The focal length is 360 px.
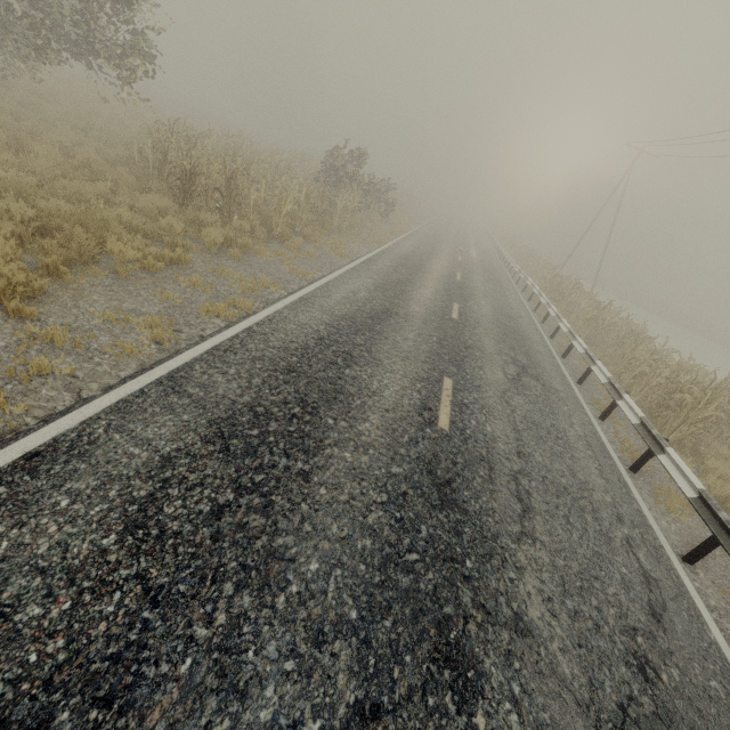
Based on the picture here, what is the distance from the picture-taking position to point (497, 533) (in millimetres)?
4105

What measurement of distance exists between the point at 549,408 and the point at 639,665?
16.2ft

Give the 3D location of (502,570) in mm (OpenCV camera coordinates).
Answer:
(1391, 2083, 3693)

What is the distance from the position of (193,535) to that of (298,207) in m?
13.4

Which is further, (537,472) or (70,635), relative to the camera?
(537,472)

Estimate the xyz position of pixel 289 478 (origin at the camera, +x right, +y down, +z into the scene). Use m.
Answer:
(-0.77, 1.15, 3.69)

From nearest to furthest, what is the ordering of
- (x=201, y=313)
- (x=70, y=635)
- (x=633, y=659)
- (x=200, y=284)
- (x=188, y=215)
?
(x=70, y=635), (x=633, y=659), (x=201, y=313), (x=200, y=284), (x=188, y=215)

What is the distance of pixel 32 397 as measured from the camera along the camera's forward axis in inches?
145

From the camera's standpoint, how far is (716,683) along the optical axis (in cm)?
362

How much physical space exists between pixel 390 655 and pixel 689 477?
5.67m

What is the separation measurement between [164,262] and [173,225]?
1.21 meters

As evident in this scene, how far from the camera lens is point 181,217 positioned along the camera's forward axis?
9.16 meters

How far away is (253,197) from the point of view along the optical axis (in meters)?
11.7

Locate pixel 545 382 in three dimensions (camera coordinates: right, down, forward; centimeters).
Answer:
(451, 44, 911)

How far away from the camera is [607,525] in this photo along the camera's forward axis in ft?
16.7

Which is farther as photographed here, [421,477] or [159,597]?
[421,477]

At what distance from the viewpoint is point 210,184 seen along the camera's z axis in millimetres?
10492

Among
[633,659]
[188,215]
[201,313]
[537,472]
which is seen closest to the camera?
[633,659]

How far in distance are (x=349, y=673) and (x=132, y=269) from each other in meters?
6.62

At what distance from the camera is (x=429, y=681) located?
262cm

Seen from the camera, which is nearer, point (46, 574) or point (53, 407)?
point (46, 574)
